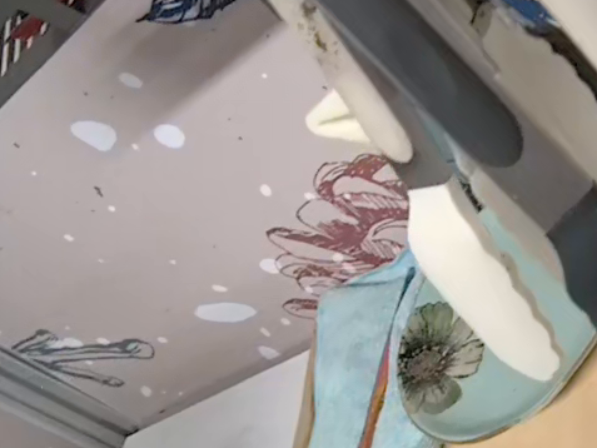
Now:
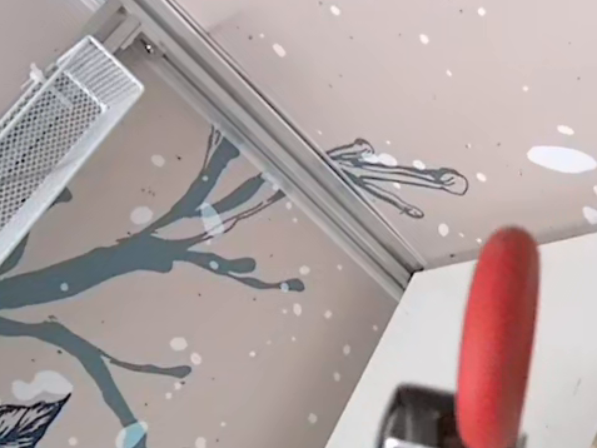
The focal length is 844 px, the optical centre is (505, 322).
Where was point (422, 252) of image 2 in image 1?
[134, 414]
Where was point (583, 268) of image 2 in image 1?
[258, 404]
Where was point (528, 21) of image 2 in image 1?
[154, 210]
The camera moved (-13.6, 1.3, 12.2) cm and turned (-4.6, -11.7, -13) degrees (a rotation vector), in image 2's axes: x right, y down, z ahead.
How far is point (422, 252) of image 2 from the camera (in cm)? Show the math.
Match in image 1: (134, 414)
Lens distortion: small
Without the rotation = (134, 414) rotated by (4.6, 11.7, 13) degrees = (322, 281)
Parallax in x = 322 - 422 = -100 px
Pixels from centre = 322 - 505 = -183 px
Depth = (focal length * move right - pixels from centre * move ahead) / parallax = (844 * (-13.6) - (-183) * 12.2) / (-100) = (-11478.4 - (-2232.6)) / (-100) = -9245.8 / (-100) = 92.5 cm
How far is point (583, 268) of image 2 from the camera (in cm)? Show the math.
Match in image 1: (258, 404)
Lens distortion: small
Without the rotation = (258, 404) rotated by (4.6, 11.7, 13) degrees = (432, 298)
Parallax in x = 432 - 583 = -151 px
Pixels from centre = 432 - 505 = -73 px
Depth = (focal length * move right - pixels from centre * move ahead) / parallax = (844 * (-13.6) - (-73) * 12.2) / (-151) = (-11478.4 - (-890.6)) / (-151) = -10587.8 / (-151) = 70.1 cm
